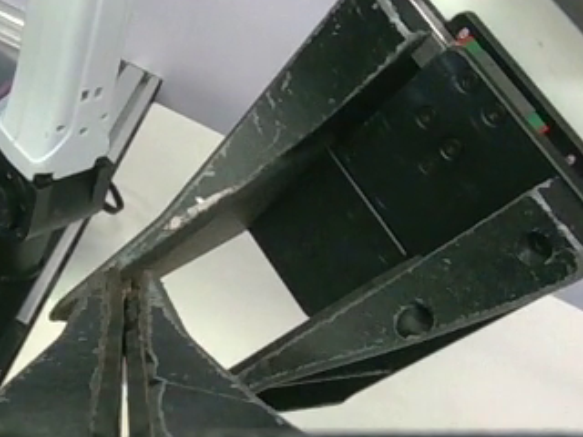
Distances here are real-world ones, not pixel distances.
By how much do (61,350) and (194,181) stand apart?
116mm

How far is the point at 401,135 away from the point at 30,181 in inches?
13.36

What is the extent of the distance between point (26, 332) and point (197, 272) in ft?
0.574

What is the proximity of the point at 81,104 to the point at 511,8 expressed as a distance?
1.041 ft

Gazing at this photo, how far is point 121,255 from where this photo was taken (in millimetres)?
208

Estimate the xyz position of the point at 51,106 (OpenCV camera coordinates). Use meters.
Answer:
(-0.144, -0.068, 0.457)

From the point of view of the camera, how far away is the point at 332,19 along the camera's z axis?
0.200 m

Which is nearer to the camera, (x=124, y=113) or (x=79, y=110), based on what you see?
(x=79, y=110)

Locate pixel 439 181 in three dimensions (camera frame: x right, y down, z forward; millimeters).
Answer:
(36, -10, 211)

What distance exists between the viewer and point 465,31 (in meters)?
0.204

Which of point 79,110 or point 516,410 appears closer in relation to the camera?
point 79,110

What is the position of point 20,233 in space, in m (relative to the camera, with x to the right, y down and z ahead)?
(-0.186, 0.011, 0.519)

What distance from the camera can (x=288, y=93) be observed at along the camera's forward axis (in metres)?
0.207

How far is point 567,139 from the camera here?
0.198 metres

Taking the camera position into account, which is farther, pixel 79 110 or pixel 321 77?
pixel 79 110

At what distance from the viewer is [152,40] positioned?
0.833m

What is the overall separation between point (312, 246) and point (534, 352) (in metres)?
0.653

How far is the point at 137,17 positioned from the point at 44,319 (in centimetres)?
36.4

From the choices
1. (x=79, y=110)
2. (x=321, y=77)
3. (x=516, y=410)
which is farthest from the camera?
(x=516, y=410)

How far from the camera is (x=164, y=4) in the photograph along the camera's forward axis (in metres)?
0.800

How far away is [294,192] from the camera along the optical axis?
0.794 feet

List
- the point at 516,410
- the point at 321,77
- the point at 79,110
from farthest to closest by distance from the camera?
the point at 516,410 > the point at 79,110 > the point at 321,77

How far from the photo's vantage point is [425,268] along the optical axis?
200 millimetres
